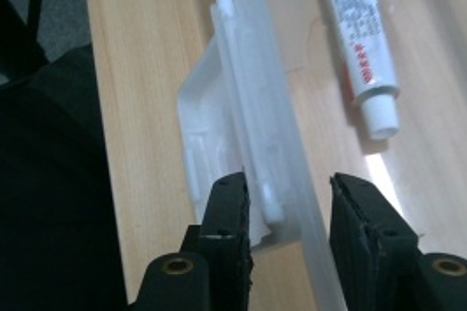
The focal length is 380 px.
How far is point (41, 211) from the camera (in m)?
0.21
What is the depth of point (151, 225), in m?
0.19
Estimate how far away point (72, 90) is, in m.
0.30
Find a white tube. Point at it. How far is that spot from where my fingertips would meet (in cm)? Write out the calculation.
Where the fingertips would meet: pixel (289, 202), depth ≈ 11.2 cm
White tube: pixel (369, 44), depth ≈ 17.3 cm
Forward = object depth - fingertip depth = 17.3 - 11.2 = 6.1 cm
Right of the fingertips ≈ 4.1 cm
Down from the fingertips ≈ -6.8 cm
Distance = sqrt(forward^2 + right^2 + down^2) = sqrt(6.1^2 + 4.1^2 + (-6.8)^2) = 10.0 cm
